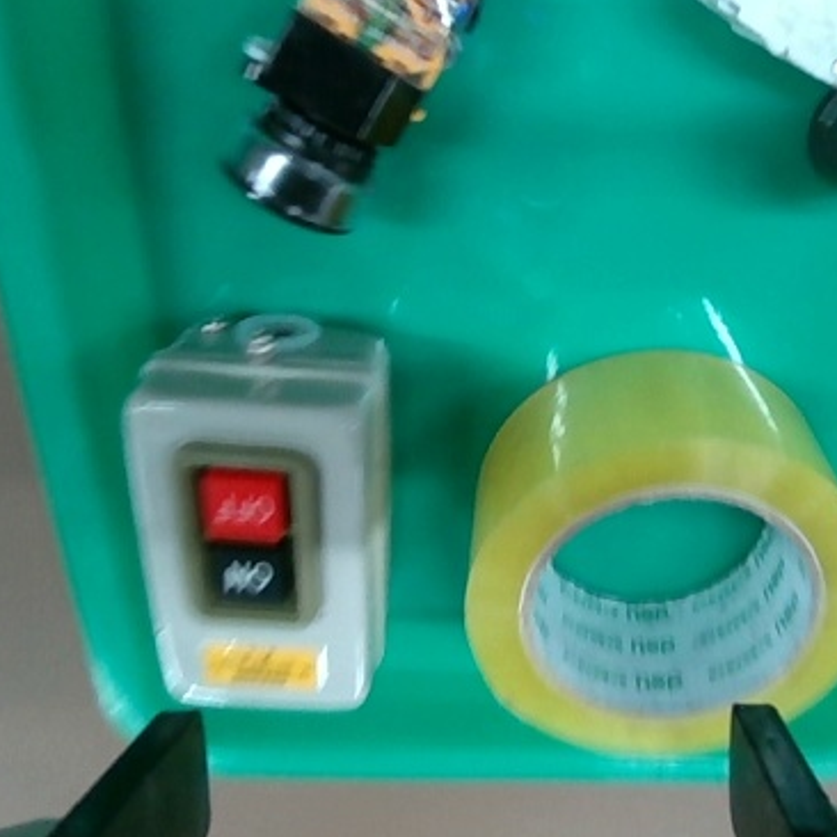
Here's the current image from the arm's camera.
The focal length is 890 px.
Operator: How far across, left or right, is the green tray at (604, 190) from the jaws?
A) left by 30mm
B) right by 30mm
Robot: B
Operator: Could you work out how far sideways the hand has to go to line up with the tape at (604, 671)?
A) left by 33mm
B) right by 33mm
Robot: B
Operator: Would a 240mm advance of the TCP along its approach vector fall short of the tape?
A) No
B) Yes
Robot: A
